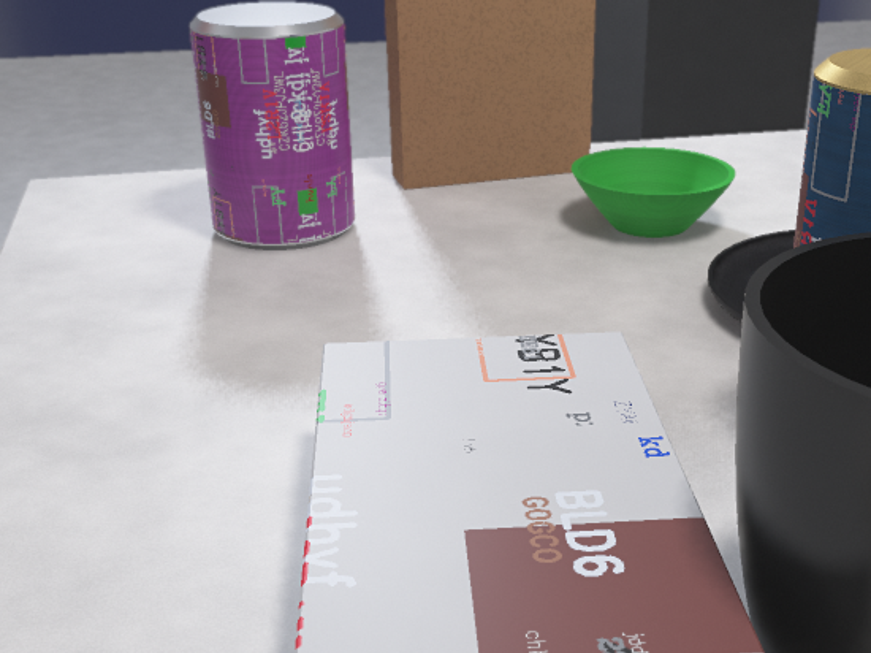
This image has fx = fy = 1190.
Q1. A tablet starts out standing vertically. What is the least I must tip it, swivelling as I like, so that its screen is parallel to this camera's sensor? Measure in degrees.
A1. 24 degrees

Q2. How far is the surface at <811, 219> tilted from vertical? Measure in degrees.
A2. 0 degrees

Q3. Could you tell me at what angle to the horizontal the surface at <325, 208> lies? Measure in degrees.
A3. 90 degrees

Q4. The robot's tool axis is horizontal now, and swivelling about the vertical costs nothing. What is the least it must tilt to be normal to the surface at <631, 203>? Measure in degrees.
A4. 34 degrees

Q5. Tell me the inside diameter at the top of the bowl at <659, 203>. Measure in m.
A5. 0.08 m

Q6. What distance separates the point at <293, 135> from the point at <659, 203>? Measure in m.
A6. 0.18 m

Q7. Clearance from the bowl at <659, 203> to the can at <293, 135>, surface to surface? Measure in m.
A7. 0.11 m

